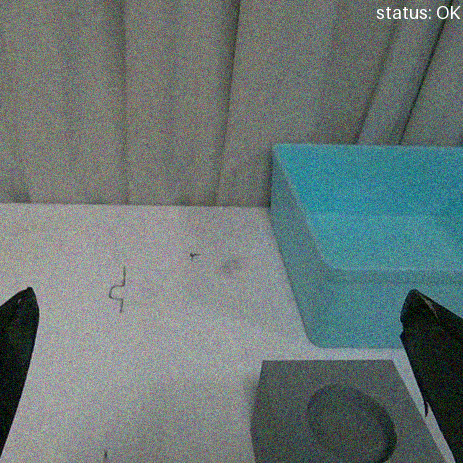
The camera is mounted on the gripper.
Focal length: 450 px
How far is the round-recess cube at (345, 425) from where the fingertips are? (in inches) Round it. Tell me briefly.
9 in away.

